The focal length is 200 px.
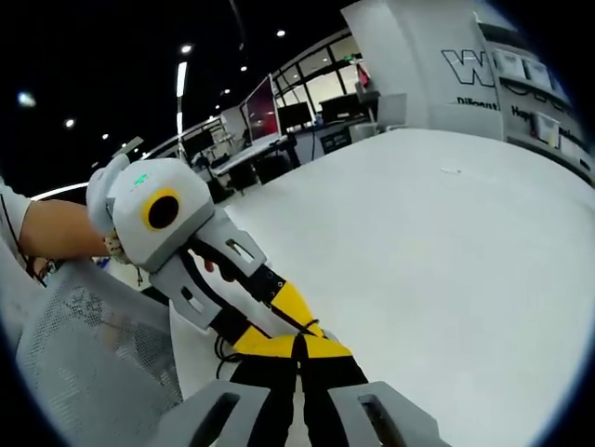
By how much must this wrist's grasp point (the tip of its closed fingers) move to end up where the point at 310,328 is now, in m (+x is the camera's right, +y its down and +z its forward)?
(0.004, 0.003, 0.005)

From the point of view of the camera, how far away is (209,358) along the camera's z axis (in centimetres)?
16.2

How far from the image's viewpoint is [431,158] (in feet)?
1.294

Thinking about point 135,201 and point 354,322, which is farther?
point 354,322

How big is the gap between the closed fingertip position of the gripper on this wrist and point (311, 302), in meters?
0.065

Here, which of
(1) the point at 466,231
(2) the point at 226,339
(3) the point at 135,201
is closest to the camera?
(3) the point at 135,201

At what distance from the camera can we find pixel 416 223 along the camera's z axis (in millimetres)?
231

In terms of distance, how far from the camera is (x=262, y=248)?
298mm

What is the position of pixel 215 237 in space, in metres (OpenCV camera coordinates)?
(-0.067, 0.001, 0.146)

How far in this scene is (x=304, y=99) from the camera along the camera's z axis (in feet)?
10.656

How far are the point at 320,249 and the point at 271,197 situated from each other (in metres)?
0.258

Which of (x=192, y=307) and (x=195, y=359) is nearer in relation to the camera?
(x=192, y=307)

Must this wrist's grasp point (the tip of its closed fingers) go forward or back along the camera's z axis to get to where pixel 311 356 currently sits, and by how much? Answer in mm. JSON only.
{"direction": "back", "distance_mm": 48}

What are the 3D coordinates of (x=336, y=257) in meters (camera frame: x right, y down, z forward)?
(0.044, 0.024, 0.232)

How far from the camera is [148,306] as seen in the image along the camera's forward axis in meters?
0.227

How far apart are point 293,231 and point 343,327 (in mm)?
182

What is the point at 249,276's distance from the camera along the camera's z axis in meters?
0.138

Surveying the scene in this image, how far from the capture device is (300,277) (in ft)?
0.734

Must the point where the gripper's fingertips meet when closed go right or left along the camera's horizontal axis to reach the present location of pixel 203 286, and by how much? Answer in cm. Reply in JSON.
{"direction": "left", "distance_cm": 7.6}

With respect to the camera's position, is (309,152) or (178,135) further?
(178,135)

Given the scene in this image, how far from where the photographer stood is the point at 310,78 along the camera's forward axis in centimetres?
284.5

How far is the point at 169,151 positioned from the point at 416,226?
5466 mm

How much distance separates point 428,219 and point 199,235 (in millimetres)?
272

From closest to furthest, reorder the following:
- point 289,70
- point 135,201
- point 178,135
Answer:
point 135,201 → point 289,70 → point 178,135

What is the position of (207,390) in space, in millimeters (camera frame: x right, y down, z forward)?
(-31, 51, 46)

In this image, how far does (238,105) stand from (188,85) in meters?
1.993

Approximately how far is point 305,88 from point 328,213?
12.986 ft
